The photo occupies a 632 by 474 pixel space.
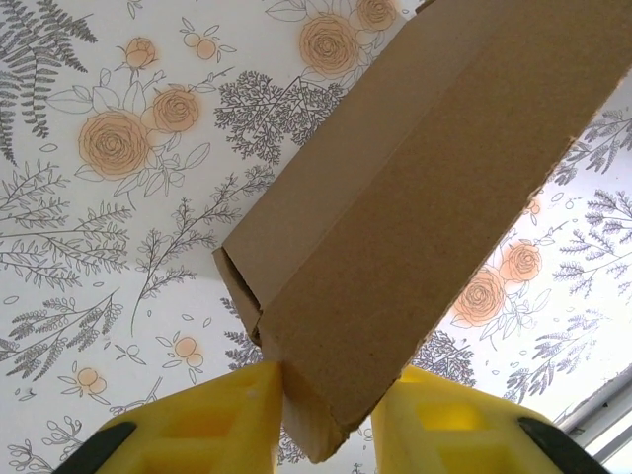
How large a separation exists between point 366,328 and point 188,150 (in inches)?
7.64

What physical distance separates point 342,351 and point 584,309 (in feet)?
0.901

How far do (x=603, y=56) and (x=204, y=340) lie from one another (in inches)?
8.91

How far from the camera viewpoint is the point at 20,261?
0.220 meters

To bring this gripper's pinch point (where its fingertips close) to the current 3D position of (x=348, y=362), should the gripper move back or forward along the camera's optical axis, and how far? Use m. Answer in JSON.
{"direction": "back", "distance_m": 0.017}

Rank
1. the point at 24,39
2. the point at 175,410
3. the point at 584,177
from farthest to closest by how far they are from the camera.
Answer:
1. the point at 584,177
2. the point at 24,39
3. the point at 175,410

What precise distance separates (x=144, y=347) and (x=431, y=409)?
20.5cm

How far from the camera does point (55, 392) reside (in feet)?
0.728

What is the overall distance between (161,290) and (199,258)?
0.030 metres

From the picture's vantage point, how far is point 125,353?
0.228m

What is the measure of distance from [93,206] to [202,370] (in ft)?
0.388

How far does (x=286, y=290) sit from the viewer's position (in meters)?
0.101

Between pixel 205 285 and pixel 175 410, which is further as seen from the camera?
pixel 205 285

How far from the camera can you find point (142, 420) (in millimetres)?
65

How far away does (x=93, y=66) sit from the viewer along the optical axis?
22.7cm

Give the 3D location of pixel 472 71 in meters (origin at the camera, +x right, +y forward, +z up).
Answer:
(0.041, 0.103, 0.045)

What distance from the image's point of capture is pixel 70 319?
22.3 cm

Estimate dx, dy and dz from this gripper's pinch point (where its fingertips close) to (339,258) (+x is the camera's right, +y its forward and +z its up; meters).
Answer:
(0.003, 0.001, 0.029)

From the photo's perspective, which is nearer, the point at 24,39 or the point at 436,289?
the point at 436,289

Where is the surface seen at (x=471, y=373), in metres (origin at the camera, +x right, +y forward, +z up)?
(0.105, 0.263, -0.094)

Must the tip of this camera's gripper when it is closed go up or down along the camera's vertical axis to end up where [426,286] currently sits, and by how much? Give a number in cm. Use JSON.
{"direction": "up", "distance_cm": 2.5}

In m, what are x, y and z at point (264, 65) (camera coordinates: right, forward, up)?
(-0.035, 0.243, 0.109)

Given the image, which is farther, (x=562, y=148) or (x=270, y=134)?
(x=270, y=134)

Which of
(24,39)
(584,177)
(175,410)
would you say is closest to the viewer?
(175,410)

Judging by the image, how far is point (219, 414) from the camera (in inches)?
2.83

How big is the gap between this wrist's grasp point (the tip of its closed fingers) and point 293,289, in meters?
0.023

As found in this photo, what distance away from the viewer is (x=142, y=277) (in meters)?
0.230
